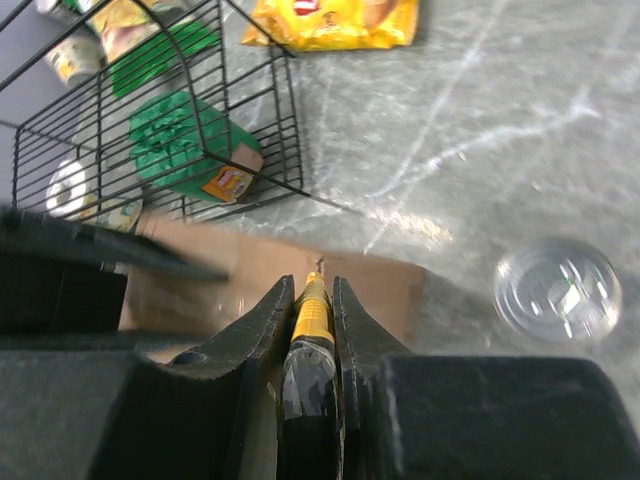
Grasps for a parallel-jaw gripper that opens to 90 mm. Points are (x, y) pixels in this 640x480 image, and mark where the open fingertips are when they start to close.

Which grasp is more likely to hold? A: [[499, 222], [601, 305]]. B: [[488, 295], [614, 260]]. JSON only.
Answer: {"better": "B", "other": "finger_hits_object"}

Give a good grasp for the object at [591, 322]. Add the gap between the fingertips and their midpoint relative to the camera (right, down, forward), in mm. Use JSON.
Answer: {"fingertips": [[521, 344], [586, 235]], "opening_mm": 90, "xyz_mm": [163, 38, 281]}

